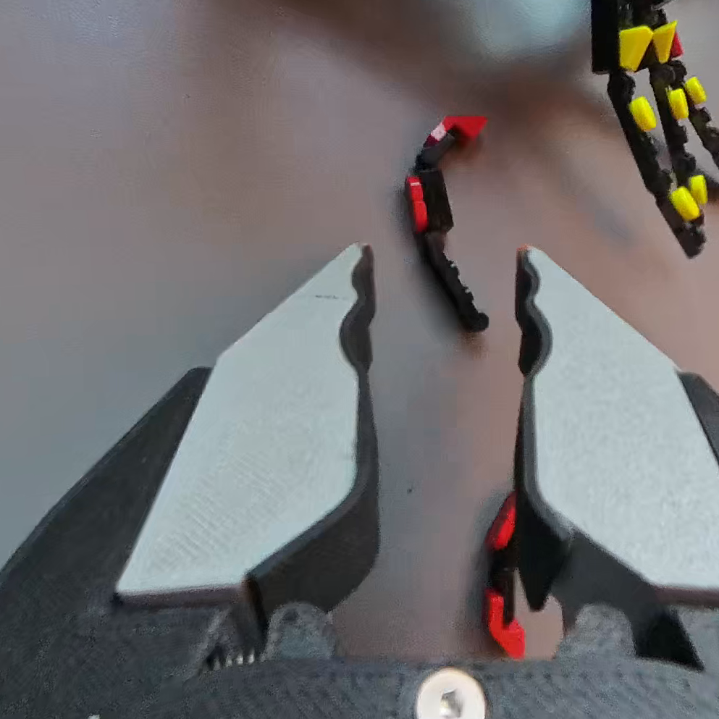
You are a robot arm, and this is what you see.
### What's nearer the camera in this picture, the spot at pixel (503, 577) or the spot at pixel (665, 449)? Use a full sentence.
Comparing the spot at pixel (503, 577) with the spot at pixel (665, 449), the nearer to the camera is the spot at pixel (665, 449).

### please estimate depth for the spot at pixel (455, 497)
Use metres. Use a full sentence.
The camera is separated from the spot at pixel (455, 497) by 0.159 m.

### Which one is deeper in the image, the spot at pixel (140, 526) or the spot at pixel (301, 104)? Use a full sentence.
Of the spot at pixel (301, 104) and the spot at pixel (140, 526), the one with the larger depth is the spot at pixel (301, 104).

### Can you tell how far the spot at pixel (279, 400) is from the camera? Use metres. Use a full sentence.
The z-distance from the camera to the spot at pixel (279, 400) is 0.091 m.

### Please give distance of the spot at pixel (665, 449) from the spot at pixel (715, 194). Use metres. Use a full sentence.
A straight line from the spot at pixel (665, 449) to the spot at pixel (715, 194) would be 0.138 m long.

